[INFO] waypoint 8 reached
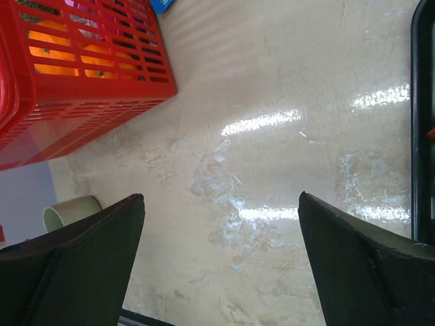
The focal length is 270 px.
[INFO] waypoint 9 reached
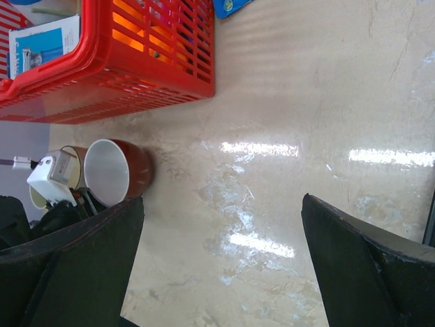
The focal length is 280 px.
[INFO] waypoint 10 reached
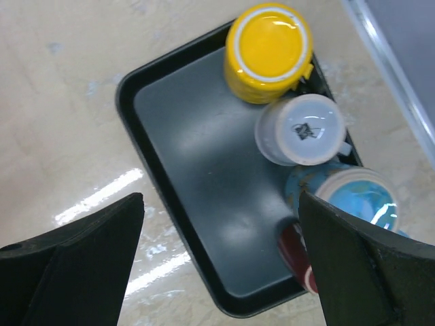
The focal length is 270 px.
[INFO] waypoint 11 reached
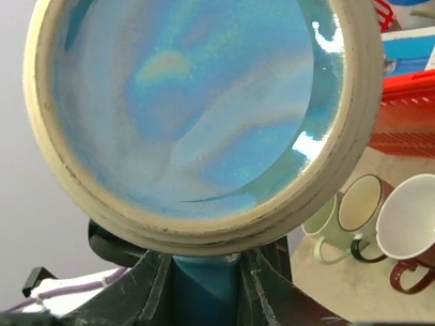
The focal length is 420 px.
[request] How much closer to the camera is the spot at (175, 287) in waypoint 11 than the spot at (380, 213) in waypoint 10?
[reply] 5.6 in
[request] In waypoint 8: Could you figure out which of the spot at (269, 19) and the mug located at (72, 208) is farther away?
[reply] The mug located at (72, 208)
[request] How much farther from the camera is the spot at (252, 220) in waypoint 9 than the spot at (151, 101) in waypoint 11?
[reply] 11.9 in
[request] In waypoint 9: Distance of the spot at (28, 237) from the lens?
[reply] 11.8 in
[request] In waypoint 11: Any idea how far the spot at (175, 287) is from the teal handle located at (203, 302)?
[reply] 0.5 in
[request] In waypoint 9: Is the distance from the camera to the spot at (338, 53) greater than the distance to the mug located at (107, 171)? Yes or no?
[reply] No
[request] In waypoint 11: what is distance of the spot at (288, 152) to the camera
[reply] 3.5 in
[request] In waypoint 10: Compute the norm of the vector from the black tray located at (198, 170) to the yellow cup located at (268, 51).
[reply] 6.7 in
